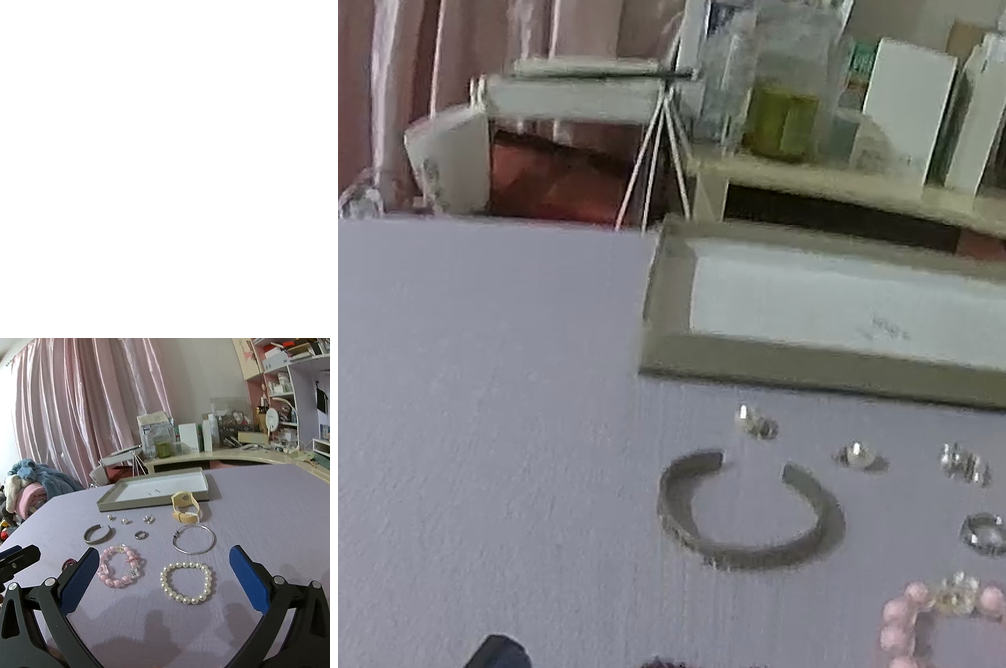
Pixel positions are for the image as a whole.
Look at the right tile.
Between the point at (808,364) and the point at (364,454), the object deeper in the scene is the point at (808,364).
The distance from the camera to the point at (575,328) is 407 millimetres.
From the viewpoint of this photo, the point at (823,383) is 363 millimetres away.
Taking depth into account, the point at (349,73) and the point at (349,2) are 119 millimetres apart.
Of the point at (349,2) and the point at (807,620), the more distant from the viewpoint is the point at (349,2).
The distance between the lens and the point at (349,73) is 1065 millimetres.
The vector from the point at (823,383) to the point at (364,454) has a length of 226 millimetres.
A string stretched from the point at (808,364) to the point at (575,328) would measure 134 millimetres.
